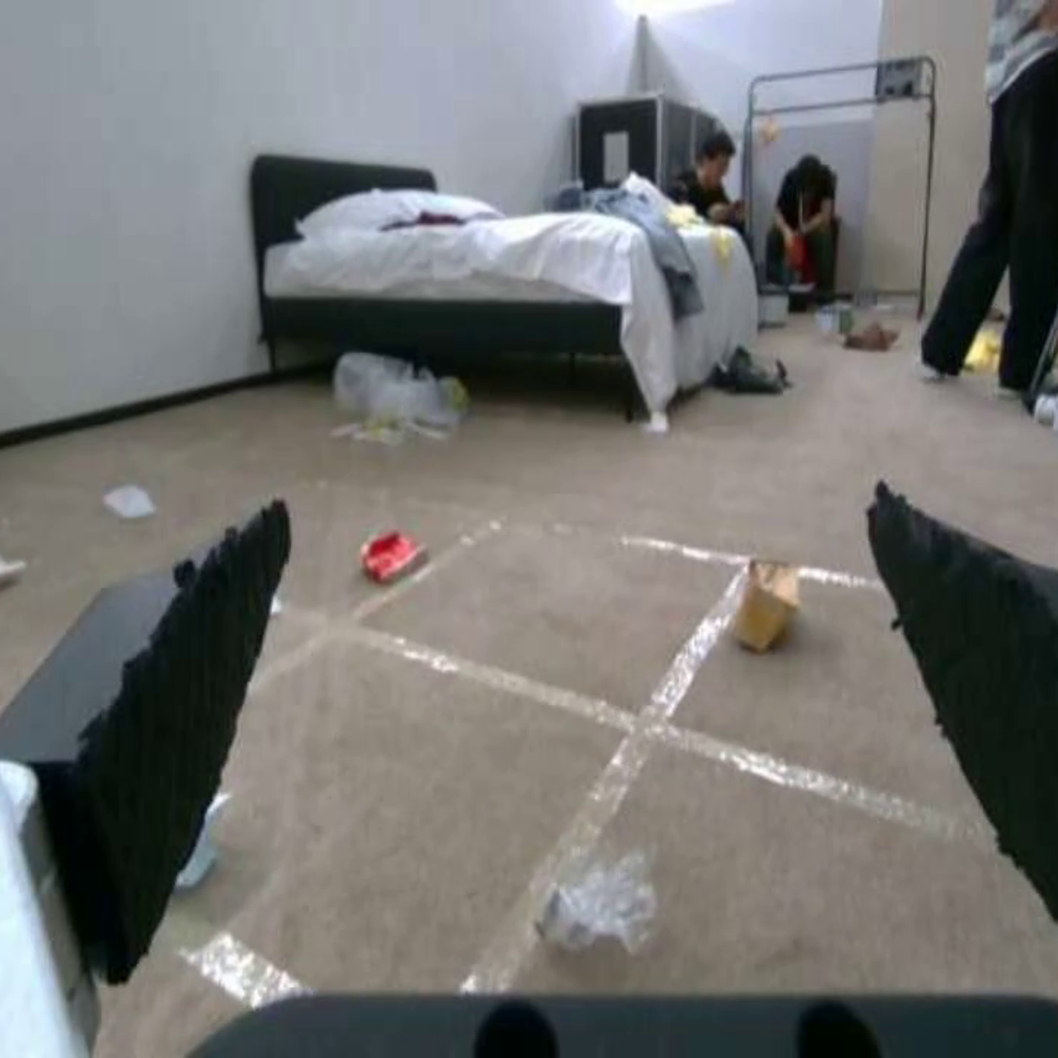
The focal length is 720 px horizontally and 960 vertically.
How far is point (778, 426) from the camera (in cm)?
252.1
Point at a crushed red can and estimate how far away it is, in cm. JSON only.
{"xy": [394, 556], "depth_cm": 152.0}
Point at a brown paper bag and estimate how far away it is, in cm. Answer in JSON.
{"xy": [767, 612], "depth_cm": 118.2}
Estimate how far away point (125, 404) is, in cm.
292.9
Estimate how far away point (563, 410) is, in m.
2.846
